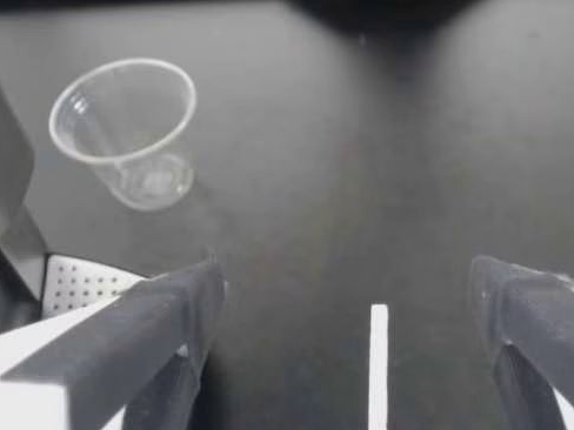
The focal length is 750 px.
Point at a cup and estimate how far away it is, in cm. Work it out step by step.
Pixel: (127, 127)
Opposite edges: (119, 201), (124, 59)
Size in the image = √((124 - 119)² + (201 - 59)²) = 142 px
Real size ≈ 9.4 cm
Depth = focal length · real size / size in the image = 750 · 9.4 / 142 = 49.6 cm
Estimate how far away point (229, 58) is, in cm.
59.4
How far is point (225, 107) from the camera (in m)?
0.562
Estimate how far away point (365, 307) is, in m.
0.450
